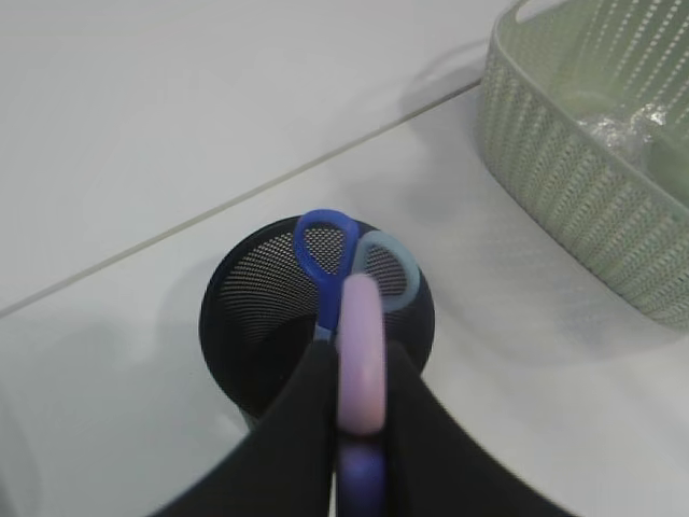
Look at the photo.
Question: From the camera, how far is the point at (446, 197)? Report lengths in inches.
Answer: 13.5 in

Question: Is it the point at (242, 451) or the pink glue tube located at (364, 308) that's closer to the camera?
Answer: The point at (242, 451)

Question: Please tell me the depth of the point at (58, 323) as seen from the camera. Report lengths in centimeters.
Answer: 28.6 cm

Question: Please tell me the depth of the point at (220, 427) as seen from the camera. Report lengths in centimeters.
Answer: 26.1 cm

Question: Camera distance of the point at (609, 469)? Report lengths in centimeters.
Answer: 25.8 cm

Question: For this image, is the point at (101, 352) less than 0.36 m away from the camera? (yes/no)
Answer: Yes

